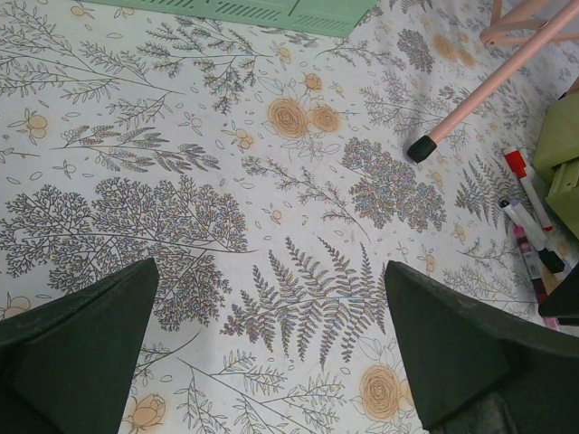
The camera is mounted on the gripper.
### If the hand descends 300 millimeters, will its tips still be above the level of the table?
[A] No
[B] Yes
[A] No

